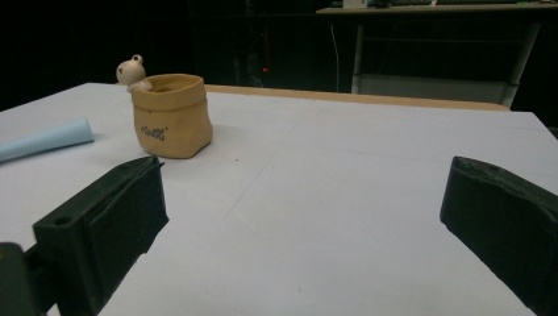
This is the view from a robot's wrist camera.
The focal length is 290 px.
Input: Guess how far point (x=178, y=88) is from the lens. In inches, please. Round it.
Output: ~13 in
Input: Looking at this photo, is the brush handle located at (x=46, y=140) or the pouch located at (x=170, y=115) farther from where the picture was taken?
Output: the brush handle
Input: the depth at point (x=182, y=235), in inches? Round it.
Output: ~9 in
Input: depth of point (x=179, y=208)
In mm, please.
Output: ~244 mm
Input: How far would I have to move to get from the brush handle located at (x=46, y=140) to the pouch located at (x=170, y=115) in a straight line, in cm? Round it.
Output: ~18 cm
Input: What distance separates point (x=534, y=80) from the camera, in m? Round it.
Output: ~1.37 m
